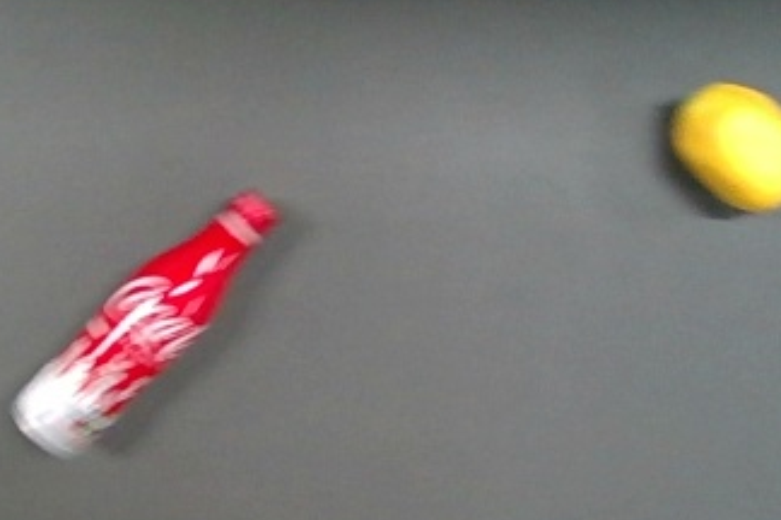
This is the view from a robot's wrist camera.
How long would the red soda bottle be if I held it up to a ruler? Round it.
20 centimeters
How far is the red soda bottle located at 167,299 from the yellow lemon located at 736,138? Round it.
33 centimeters
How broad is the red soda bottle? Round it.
5 centimeters
